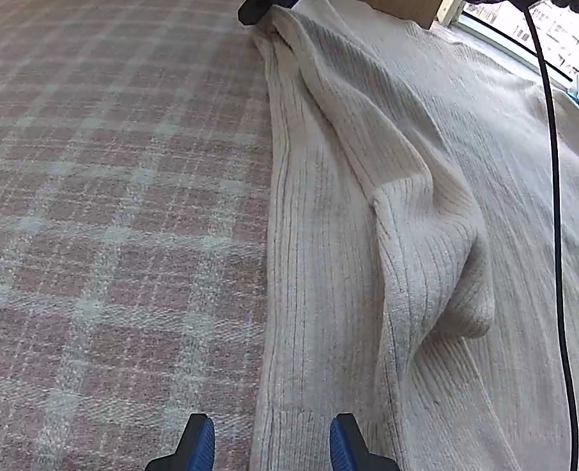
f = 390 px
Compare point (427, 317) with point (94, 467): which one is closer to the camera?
point (94, 467)
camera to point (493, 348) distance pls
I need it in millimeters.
174 millimetres
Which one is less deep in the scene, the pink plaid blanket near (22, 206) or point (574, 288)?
the pink plaid blanket near (22, 206)
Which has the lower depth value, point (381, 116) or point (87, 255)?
point (87, 255)
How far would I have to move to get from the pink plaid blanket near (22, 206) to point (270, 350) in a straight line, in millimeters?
139 millimetres
